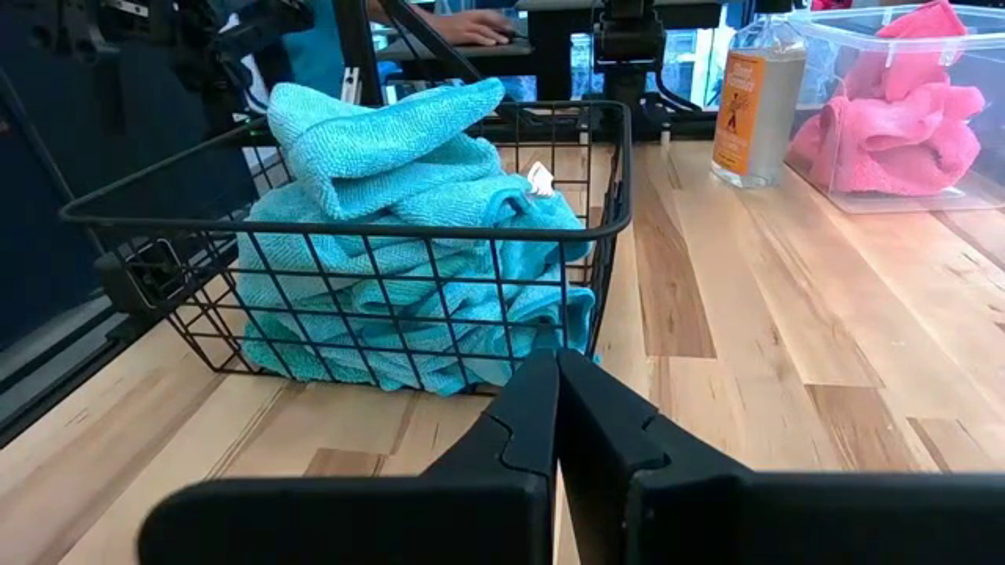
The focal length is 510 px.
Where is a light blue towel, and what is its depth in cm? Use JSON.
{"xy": [388, 165], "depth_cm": 23.8}
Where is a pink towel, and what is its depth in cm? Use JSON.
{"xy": [888, 142], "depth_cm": 45.4}
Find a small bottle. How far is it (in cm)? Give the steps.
Location: (765, 61)
Opposite edges: (723, 84), (797, 100)
Size in pixels = √((797 - 723)² + (100 - 84)²) = 76 px
True size ≈ 7.4 cm
Distance from the camera = focal length · true size / size in pixels = 510 · 7.4 / 76 = 49.7 cm
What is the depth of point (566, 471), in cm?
9.3
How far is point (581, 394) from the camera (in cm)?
8.1
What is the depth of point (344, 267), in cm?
24.9
